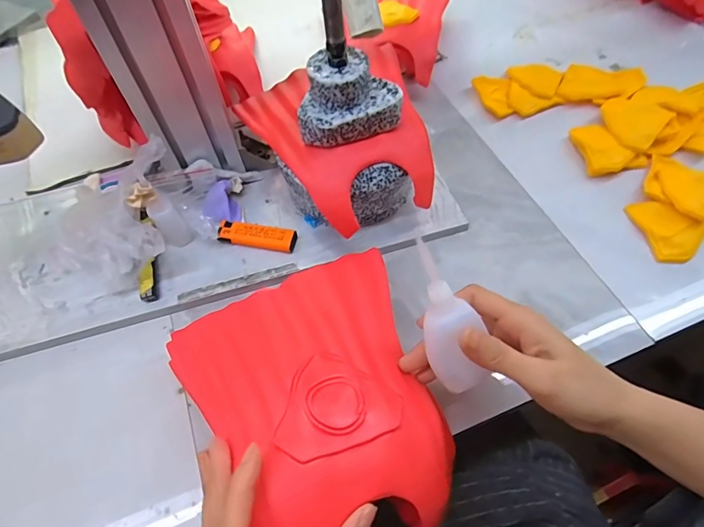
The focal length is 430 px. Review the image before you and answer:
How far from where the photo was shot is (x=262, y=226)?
1.454ft

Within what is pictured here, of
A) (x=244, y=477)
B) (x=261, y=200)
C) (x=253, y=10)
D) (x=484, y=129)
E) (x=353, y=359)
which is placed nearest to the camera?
(x=244, y=477)

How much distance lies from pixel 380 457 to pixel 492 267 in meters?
0.243

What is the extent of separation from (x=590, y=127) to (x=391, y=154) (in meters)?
0.270

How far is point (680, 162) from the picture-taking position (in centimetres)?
48.6

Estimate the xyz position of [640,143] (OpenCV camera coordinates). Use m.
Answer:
(0.318, -0.133, 0.478)

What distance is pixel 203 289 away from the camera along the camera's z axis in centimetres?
42.4

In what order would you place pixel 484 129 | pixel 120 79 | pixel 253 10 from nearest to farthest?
1. pixel 120 79
2. pixel 484 129
3. pixel 253 10

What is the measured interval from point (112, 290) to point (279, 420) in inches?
10.34

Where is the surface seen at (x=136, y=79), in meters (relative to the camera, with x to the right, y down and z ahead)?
(-0.188, -0.161, 0.380)

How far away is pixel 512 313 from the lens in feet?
0.966

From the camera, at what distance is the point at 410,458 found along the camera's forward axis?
0.855ft

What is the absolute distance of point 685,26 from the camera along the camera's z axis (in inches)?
25.48

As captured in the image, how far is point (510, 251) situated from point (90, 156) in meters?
0.508

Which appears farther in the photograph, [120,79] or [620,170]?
[620,170]

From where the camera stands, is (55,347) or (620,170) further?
(620,170)

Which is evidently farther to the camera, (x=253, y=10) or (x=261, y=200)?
(x=253, y=10)

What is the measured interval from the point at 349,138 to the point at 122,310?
0.271 meters

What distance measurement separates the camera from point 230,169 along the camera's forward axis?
48.5cm

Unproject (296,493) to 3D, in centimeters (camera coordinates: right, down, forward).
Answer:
(-3.0, 12.5, 23.6)

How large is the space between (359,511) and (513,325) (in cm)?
15.1

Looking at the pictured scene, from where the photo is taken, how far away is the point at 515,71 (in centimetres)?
57.8

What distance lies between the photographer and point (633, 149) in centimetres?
48.1
